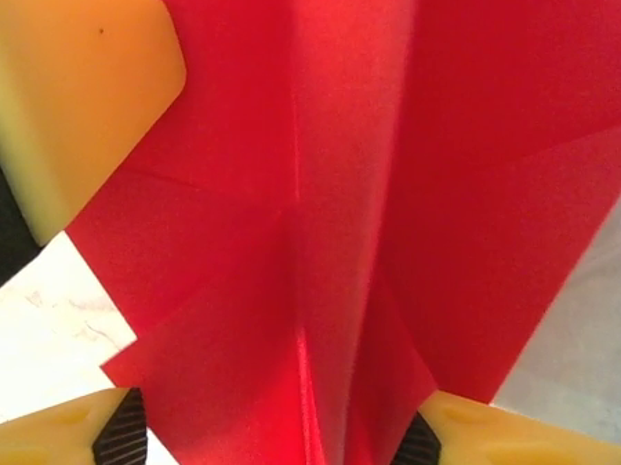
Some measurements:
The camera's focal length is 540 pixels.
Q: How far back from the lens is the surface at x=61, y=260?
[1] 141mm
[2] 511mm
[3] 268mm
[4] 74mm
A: 1
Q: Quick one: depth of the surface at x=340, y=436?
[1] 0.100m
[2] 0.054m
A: 1
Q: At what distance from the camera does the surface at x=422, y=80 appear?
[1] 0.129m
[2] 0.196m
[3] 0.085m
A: 3
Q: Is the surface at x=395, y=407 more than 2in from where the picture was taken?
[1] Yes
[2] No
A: 1
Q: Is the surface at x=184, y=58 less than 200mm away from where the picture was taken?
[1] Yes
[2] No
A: 1
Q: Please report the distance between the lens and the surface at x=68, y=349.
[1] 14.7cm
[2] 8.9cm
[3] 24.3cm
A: 1
